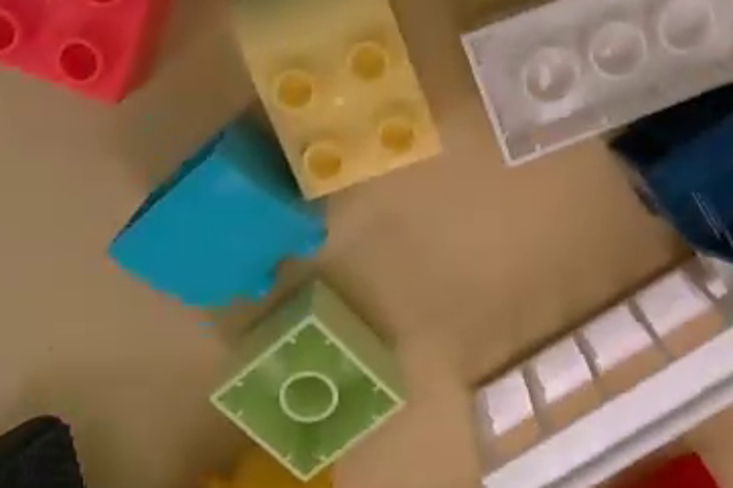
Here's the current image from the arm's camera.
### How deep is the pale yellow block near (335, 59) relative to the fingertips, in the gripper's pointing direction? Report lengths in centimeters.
~9.1 cm.

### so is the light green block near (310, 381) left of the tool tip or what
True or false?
True.

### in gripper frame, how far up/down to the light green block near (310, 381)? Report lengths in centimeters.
5.7 cm down.

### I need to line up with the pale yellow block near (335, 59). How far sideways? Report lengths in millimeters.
27 mm to the left.

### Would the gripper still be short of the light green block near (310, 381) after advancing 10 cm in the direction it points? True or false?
False.

